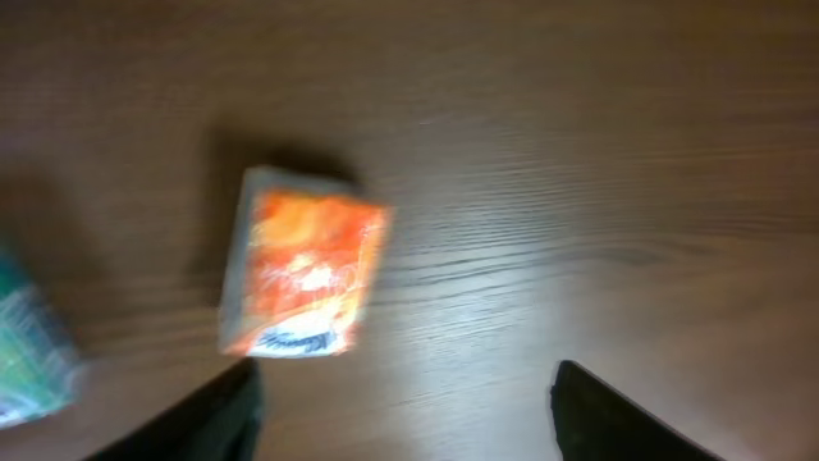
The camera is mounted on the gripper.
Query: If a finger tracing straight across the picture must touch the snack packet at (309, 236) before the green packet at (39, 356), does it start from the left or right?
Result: Right
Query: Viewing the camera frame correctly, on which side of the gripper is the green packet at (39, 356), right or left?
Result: Left
